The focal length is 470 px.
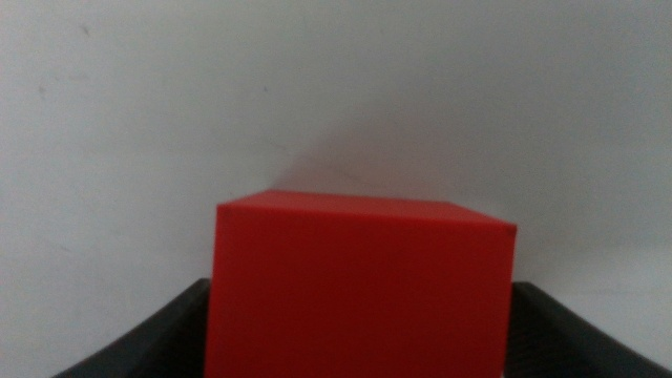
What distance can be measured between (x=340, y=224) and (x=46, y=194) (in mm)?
97

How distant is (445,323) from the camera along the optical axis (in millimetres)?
96

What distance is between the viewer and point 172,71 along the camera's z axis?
0.135m

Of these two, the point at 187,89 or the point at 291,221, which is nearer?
the point at 291,221

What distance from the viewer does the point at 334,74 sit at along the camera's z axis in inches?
5.29

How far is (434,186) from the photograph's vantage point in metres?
0.137

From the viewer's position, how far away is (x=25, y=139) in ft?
0.451

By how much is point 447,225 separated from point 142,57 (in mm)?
97

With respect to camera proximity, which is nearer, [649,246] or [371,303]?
[371,303]

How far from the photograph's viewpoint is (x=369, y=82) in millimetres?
135

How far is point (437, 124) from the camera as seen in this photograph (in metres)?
0.136

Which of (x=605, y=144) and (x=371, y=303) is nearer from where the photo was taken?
(x=371, y=303)

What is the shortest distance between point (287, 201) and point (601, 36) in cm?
10.0

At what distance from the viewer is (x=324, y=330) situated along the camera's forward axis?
9.4cm

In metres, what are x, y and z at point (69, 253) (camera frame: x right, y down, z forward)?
(-0.078, 0.019, 0.140)

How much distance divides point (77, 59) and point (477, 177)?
11.9cm

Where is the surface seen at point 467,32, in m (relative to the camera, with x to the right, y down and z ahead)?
(0.037, -0.044, 0.134)

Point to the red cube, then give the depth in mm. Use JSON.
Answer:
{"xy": [361, 284], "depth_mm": 94}
